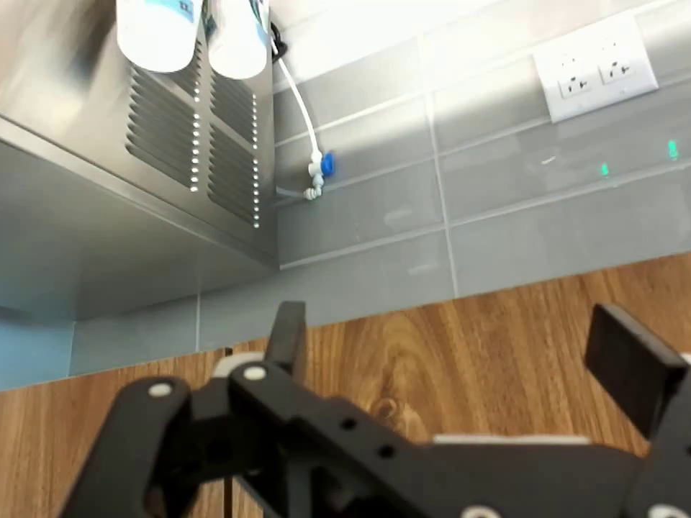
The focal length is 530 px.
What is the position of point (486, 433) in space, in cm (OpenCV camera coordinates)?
(6.7, 8.3, 25.0)

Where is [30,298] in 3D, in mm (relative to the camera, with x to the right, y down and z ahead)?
(-454, 58, 763)

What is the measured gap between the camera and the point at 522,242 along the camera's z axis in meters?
0.596

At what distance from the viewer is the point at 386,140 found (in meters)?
0.710

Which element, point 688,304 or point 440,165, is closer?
point 688,304

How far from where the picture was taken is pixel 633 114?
573 millimetres

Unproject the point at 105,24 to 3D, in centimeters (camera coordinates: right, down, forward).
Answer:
(-21.4, -20.9, 47.2)

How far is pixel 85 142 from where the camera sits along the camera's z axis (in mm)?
444

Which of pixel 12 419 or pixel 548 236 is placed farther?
pixel 548 236

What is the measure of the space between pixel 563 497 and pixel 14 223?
1.881 ft

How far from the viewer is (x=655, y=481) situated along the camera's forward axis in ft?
0.246

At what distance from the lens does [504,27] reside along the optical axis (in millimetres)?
670

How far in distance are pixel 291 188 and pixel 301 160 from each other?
0.043 m

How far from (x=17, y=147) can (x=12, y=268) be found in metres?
0.310

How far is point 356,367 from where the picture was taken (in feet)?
0.964

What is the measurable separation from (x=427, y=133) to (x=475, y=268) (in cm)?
19.4

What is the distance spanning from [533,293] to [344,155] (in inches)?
20.31

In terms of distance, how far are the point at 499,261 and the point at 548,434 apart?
0.384m

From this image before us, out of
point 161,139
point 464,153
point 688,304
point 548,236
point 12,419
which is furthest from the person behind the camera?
point 464,153

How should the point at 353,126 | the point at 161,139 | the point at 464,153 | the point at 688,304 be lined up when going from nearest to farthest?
the point at 688,304 < the point at 161,139 < the point at 464,153 < the point at 353,126

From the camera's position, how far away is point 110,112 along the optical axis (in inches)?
18.54

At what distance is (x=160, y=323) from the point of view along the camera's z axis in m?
0.862

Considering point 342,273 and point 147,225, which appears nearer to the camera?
point 147,225
